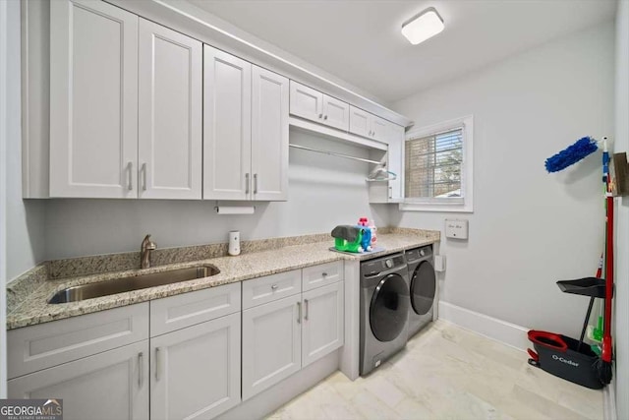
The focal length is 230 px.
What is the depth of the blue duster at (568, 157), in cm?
169.2
